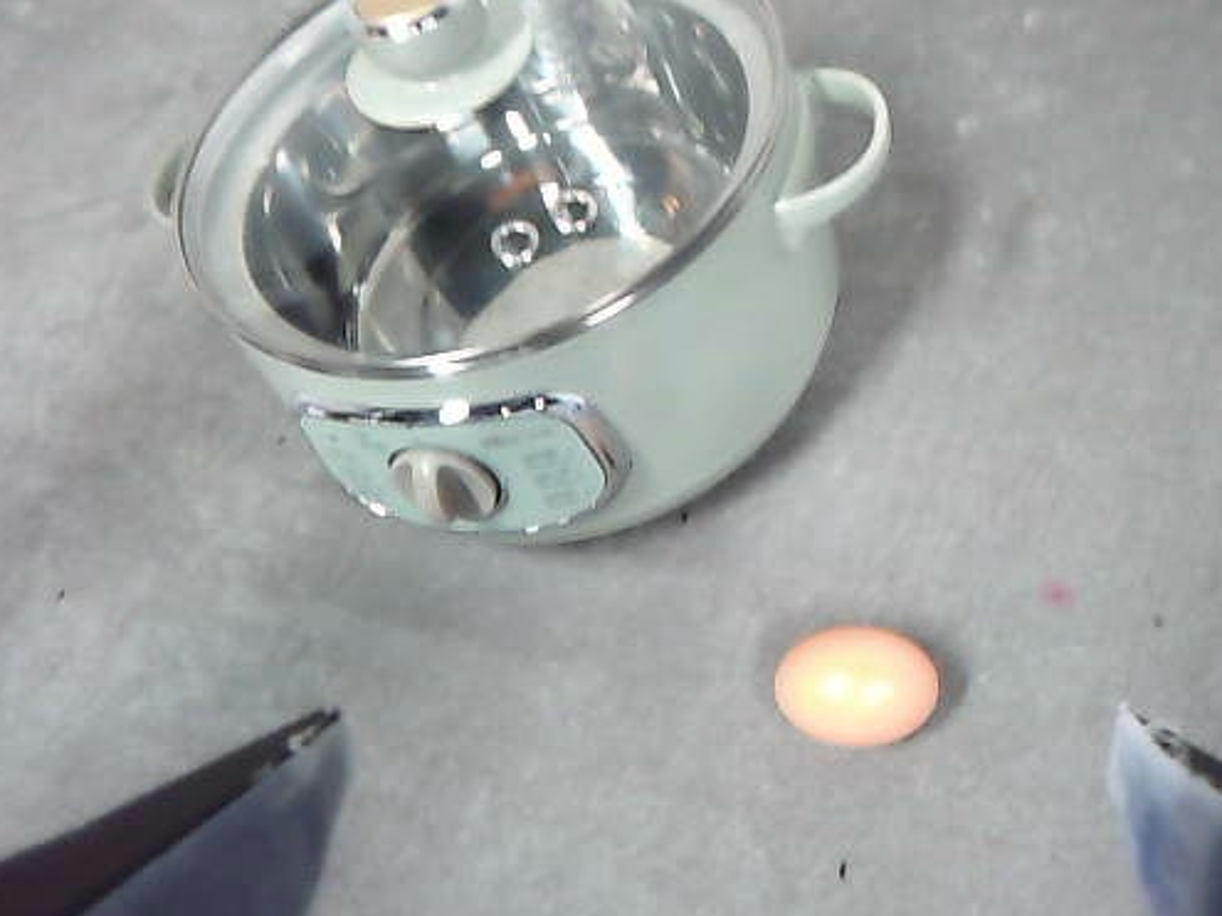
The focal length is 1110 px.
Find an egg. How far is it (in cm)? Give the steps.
Position in the image: (857, 685)
Opposite edges: (773, 686), (941, 686)
Apparent size = 941 - 773 = 168 px
True size: about 6.0 cm
Depth = focal length * true size / apparent size = 1110 * 6.0 / 168 = 39.6 cm
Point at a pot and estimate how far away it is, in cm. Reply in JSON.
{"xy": [527, 233], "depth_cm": 50.4}
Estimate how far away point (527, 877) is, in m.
0.413
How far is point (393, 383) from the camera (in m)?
0.363
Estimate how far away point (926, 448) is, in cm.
47.1
